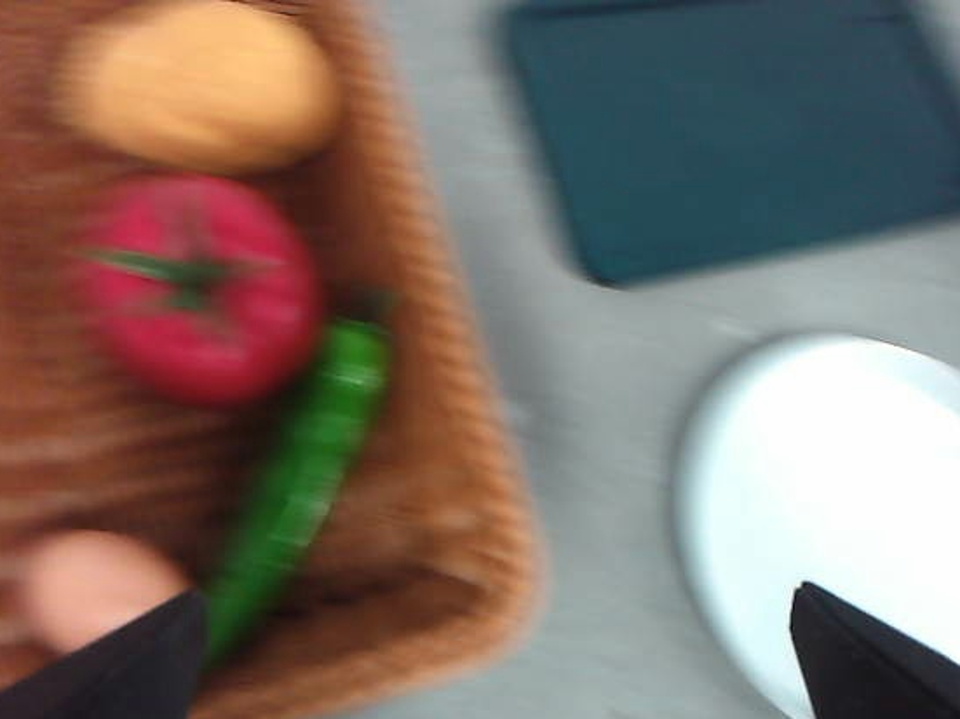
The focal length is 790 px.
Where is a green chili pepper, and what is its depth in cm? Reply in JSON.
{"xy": [297, 477], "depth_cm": 29.7}
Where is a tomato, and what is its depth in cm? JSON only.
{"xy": [201, 289], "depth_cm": 27.4}
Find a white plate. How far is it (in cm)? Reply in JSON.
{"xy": [856, 507], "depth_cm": 37.2}
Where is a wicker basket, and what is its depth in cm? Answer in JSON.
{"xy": [453, 524], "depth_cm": 30.2}
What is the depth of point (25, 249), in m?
0.33
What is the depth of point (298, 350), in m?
0.30
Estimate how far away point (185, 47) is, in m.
0.30
